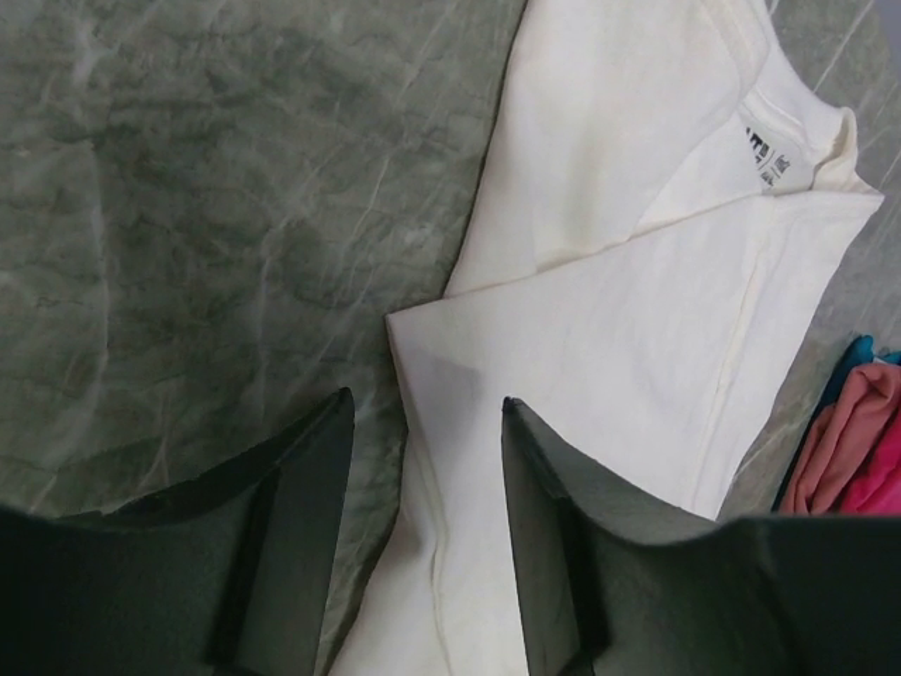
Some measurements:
Horizontally, the cloth at 849,428 is offset from the gripper to the right.
The gripper's remaining advance to be level with the cloth at 849,428 is 14.3 cm.
